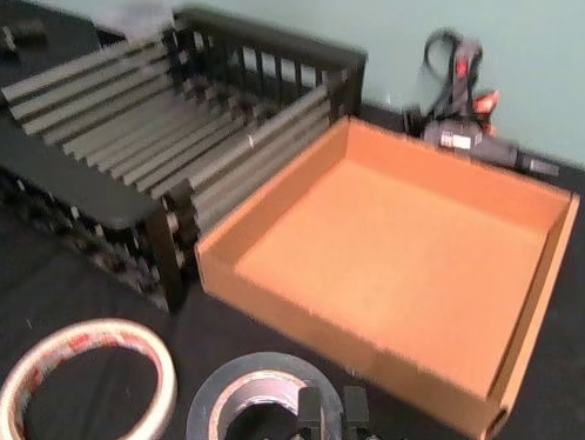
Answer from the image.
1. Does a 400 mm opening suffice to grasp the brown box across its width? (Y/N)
Y.
